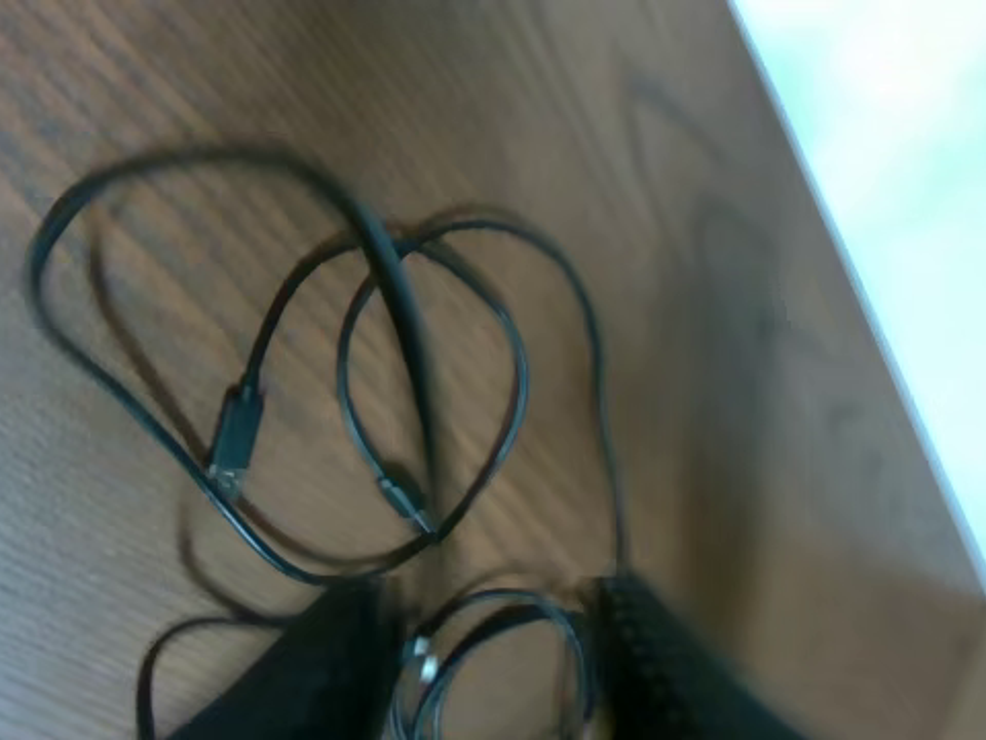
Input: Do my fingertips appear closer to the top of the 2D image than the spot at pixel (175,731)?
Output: Yes.
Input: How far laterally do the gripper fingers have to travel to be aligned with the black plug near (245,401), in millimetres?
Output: 94 millimetres left, approximately.
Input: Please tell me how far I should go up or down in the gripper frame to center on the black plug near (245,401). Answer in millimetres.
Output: It's 52 millimetres down in the gripper's frame.
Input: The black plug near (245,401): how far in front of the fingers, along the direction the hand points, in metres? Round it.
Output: The black plug near (245,401) is 0.16 metres ahead.
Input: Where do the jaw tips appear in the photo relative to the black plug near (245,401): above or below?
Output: In the photo, the jaw tips are below the black plug near (245,401).
